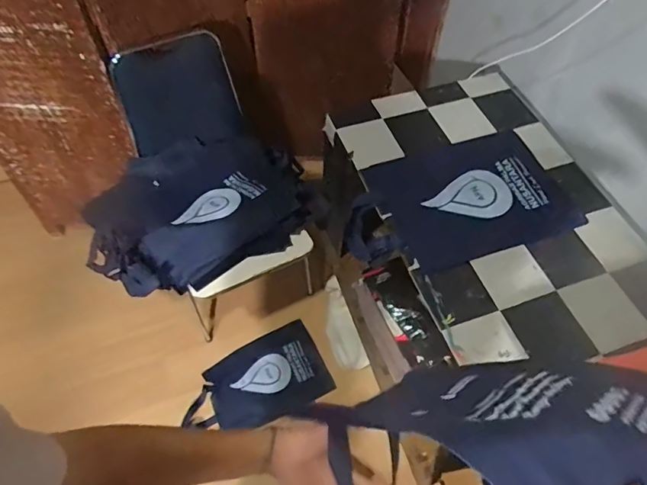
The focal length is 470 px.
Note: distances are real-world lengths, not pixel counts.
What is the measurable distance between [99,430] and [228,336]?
125.3 cm

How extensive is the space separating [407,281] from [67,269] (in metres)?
1.353

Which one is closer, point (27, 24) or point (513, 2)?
point (27, 24)

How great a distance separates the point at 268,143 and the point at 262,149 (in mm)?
35

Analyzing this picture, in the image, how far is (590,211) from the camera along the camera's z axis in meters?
1.049

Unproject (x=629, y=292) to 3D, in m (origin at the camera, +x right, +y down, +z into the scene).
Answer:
(0.635, 0.104, 0.969)

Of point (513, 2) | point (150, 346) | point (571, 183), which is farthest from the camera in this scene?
point (150, 346)

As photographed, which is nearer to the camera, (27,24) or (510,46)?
(27,24)

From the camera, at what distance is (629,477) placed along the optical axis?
0.352 metres

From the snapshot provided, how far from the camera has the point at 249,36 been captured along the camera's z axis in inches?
72.68

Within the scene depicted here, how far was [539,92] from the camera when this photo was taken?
51.29 inches

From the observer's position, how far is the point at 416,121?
3.979ft

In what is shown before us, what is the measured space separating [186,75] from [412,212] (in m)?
0.851

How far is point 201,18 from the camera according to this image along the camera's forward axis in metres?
1.711

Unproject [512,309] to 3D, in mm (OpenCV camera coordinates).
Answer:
(371, 133, 916)

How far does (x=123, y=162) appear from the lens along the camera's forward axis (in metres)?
1.596

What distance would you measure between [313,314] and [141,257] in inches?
26.58

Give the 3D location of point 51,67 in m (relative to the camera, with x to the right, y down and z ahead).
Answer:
(-0.732, -0.471, 1.255)

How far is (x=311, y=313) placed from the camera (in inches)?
67.76

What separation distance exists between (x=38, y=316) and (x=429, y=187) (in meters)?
1.586

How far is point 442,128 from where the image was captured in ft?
3.913

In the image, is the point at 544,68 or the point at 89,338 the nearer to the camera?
the point at 544,68

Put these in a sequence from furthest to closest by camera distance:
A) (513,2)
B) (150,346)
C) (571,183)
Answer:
(150,346) > (513,2) > (571,183)
